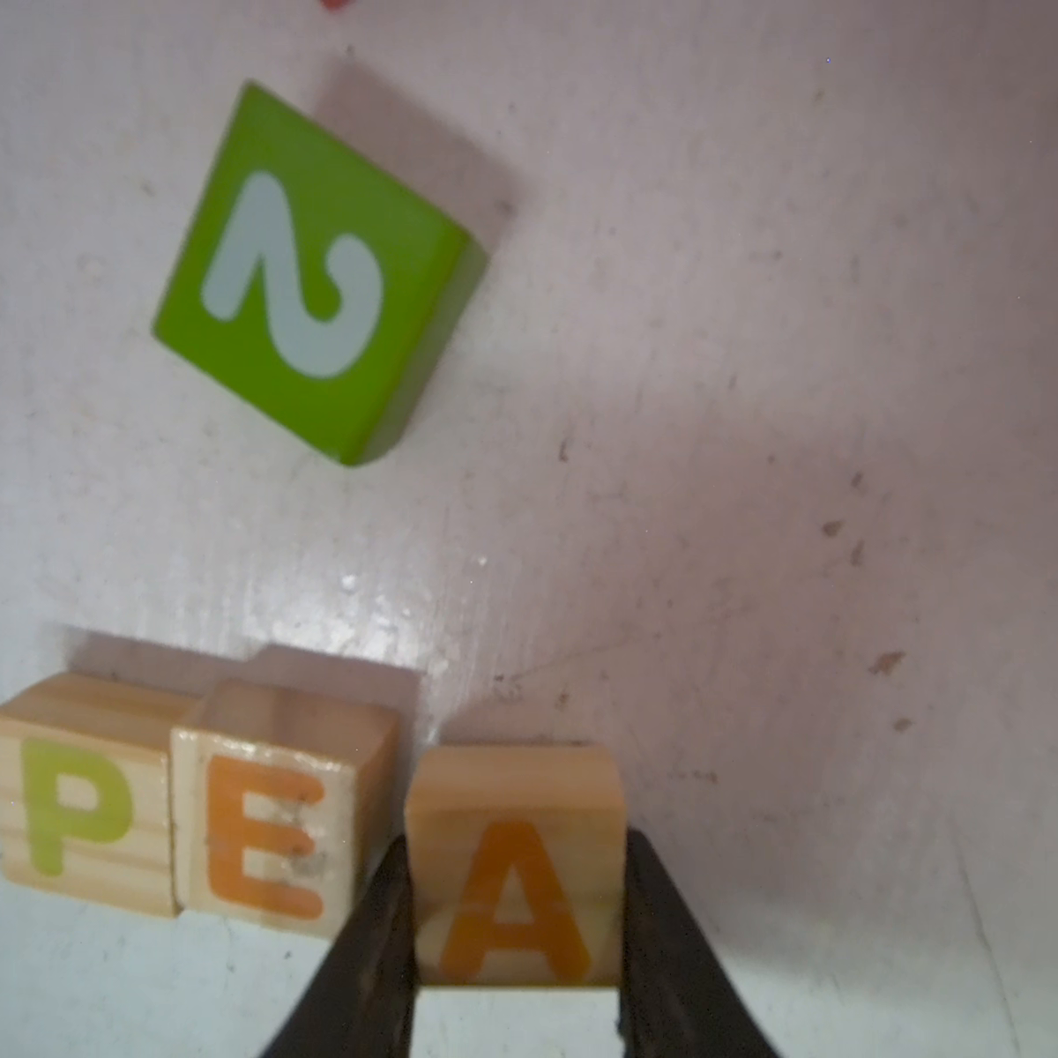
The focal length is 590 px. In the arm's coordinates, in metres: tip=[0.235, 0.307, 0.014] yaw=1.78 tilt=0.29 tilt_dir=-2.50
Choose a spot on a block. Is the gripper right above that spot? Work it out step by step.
Block: pixel (327, 273)
Going straight down, the gripper lands at: (534, 866)
Error right in the image ≈ -0.025 m
Error up in the image ≈ 0.082 m
Image right, in the arm's axes = (cos(yaw), sin(yaw)) = (cos(1.78), sin(1.78)) = (-0.208, 0.978)
Image up, in the arm's axes = (-sin(yaw), cos(yaw)) = (-0.978, -0.208)
Move = error right × image right + error up × image up = -0.025 × (-0.208, 0.978) + 0.082 × (-0.978, -0.208) = (-0.075, -0.042) m
New position = tip + move = (0.235, 0.307) + (-0.075, -0.042) = (0.160, 0.265) m
Distance to move = √((-0.075)² + (-0.042)²) = 0.086 m
Lined up (within 0.02 m)? 0.086 ≥ 0.02, so no
